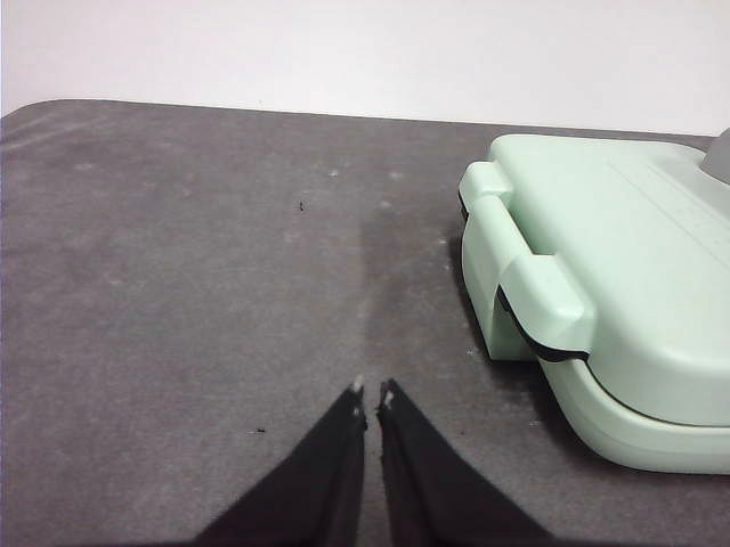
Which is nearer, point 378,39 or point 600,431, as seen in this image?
point 600,431

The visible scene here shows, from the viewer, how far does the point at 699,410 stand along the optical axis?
0.656 feet

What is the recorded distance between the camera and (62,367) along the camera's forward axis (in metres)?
0.279

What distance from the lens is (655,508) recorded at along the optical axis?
9.26 inches

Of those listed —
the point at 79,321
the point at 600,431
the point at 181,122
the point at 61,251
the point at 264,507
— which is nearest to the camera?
the point at 264,507

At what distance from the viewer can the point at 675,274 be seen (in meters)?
0.236

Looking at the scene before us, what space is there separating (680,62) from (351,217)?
1.746 feet

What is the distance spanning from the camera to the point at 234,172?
1.669 ft

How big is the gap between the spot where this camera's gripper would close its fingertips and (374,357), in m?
0.183

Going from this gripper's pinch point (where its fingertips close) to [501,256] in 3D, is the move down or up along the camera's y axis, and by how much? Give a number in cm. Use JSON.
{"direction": "up", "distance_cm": 3.9}

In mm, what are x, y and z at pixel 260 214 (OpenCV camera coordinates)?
(-96, -50, 439)

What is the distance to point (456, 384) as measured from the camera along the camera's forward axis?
29.1cm

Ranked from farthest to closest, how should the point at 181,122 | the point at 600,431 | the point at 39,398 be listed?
the point at 181,122 > the point at 39,398 > the point at 600,431

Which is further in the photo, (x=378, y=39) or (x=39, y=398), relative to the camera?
(x=378, y=39)

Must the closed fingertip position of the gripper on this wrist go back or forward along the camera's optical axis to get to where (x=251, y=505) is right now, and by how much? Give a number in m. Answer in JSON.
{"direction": "back", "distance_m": 0.049}

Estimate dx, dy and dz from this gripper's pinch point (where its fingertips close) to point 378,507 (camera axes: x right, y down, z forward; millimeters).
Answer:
(1, 73, 104)

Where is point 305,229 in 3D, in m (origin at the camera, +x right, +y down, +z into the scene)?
(-0.056, -0.037, 0.424)

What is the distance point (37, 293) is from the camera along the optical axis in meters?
0.329

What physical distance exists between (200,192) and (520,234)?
0.298 meters

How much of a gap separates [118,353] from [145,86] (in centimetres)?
48.0

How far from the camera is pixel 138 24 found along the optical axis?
0.614 metres

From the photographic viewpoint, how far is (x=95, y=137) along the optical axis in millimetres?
559

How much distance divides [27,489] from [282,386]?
0.389 feet

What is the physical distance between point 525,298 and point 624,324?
0.046 metres

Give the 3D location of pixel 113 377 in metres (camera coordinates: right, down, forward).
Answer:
(-0.138, 0.055, 0.276)

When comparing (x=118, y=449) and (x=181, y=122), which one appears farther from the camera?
(x=181, y=122)

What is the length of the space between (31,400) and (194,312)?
9.6 cm
